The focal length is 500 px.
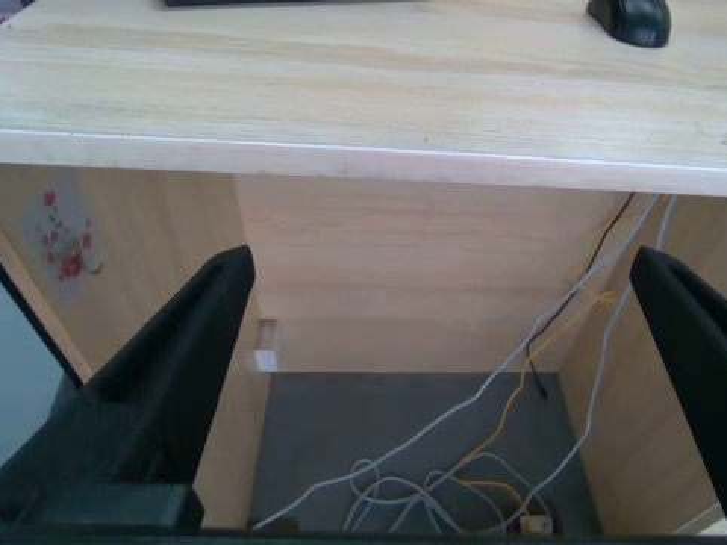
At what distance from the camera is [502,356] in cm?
124.8

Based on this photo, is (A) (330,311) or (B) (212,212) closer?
(B) (212,212)

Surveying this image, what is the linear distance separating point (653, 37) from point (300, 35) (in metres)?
0.272

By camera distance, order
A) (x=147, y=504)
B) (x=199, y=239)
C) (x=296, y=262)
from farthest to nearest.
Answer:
(x=296, y=262) → (x=199, y=239) → (x=147, y=504)

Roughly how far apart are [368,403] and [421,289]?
346 mm

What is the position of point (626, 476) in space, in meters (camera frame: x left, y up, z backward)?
(-0.532, -0.413, -0.970)

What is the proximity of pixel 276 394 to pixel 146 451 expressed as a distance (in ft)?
3.988

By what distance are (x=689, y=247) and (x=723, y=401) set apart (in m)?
0.855

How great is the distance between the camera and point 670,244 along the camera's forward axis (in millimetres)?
844

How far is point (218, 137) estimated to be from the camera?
0.228 m

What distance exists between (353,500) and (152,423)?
3.667 feet

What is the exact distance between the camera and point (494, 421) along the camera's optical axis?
1.202 metres

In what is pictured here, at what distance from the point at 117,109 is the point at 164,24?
0.410 feet

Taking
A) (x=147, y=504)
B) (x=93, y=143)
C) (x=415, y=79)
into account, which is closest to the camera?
(x=147, y=504)

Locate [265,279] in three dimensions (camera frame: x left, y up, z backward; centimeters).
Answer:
(19.6, -1.4, -105.1)

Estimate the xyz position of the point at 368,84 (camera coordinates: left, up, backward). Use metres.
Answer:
(-0.004, 0.106, -0.285)

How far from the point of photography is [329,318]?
114.0 centimetres

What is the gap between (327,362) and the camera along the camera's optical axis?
126.2 centimetres

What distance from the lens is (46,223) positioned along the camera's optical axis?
0.359 metres

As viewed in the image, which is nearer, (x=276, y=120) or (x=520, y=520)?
(x=276, y=120)

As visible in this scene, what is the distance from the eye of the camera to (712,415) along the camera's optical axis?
3.69 inches

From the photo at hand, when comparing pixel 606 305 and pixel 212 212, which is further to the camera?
pixel 606 305

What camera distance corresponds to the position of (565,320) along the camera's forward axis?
113.7 centimetres
